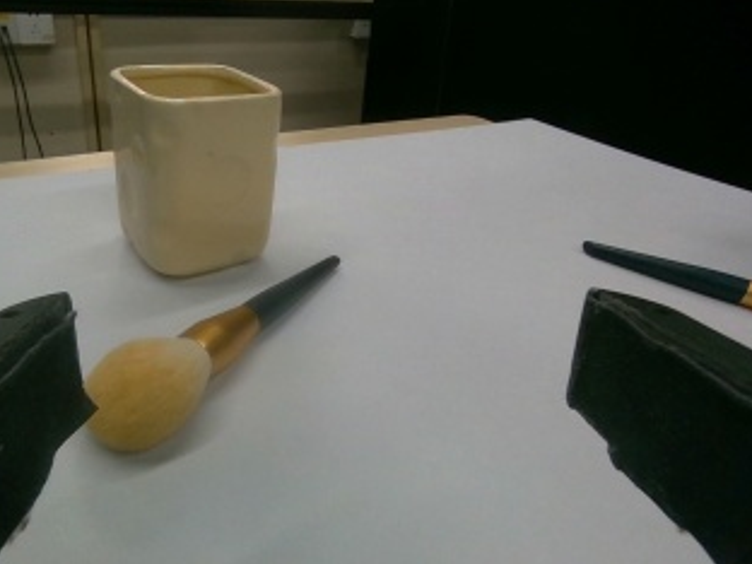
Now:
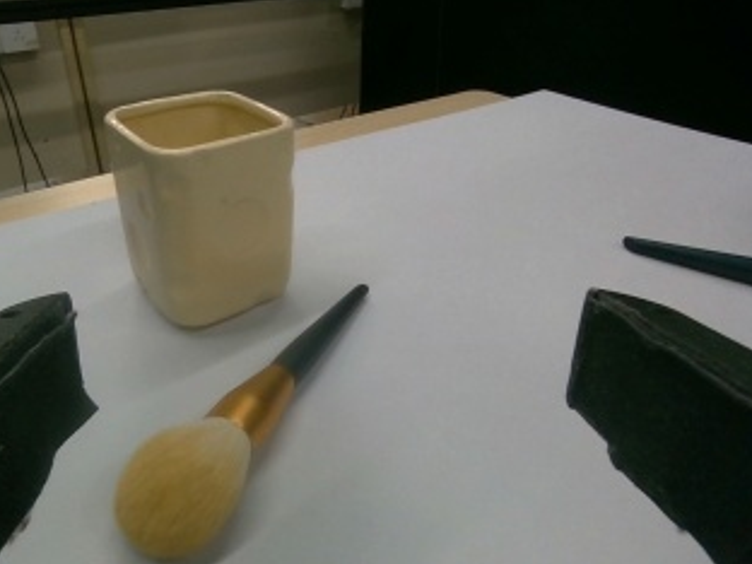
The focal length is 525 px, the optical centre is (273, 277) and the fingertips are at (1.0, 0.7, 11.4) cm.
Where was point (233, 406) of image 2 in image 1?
[200, 331]
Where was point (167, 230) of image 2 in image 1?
[156, 175]
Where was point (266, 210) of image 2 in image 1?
[249, 170]
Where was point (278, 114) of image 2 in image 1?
[269, 86]
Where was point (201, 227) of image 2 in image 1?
[187, 176]
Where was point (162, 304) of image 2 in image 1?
[145, 252]
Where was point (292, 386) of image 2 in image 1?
[257, 328]
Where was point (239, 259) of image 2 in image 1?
[220, 213]
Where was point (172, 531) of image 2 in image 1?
[130, 419]
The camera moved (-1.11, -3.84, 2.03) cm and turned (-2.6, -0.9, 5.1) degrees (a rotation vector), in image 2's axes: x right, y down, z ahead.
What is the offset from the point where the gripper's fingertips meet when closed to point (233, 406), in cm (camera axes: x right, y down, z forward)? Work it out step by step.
In image 1: (200, 331)
Lens distortion: small
Corrected for the turn = (200, 331) rotated by (2.6, 0.9, -5.1) degrees = (213, 313)
Shift in y = 313 - 406 = -93 px
Pixels from centre = 313 - 277 = 36 px
Depth = (focal length * move down - pixels from centre * move ahead) / shift = (525 * (-3.84) - 36 * 2.03) / (-93) = (-2016 - 73.08) / (-93) = -2089.08 / (-93) = 22.5 cm
Right of the camera = (x - centre x) * depth / focal length = (233 - 273) * 22.5 / 525 = -1.7 cm
Down from the camera = (y - centre y) * depth / focal length = (406 - 277) * 22.5 / 525 = 5.5 cm
Offset = (right, down, depth) - fingertips = (-1.7, 5.5, 22.5) - (1.0, 0.7, 11.4) = (-2.7, 4.8, 11.1) cm
Is that point where the fingertips would close? no
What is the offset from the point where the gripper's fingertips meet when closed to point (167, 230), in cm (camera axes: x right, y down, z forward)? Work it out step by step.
In image 1: (156, 175)
Lens distortion: small
Corrected for the turn = (156, 175) rotated by (2.6, 0.9, -5.1) degrees = (154, 161)
Shift in y = 161 - 230 = -69 px
Pixels from centre = 161 - 277 = -116 px
Depth = (focal length * move down - pixels from centre * move ahead) / shift = (525 * (-3.84) - (-116) * 2.03) / (-69) = (-2016 - (-235.48)) / (-69) = -1780.52 / (-69) = 25.8 cm
Right of the camera = (x - centre x) * depth / focal length = (167 - 273) * 25.8 / 525 = -5.2 cm
Down from the camera = (y - centre y) * depth / focal length = (230 - 277) * 25.8 / 525 = -2.3 cm
Offset = (right, down, depth) - fingertips = (-5.2, -2.3, 25.8) - (1.0, 0.7, 11.4) = (-6.2, -3.0, 14.4) cm
Is that point where the fingertips would close? no
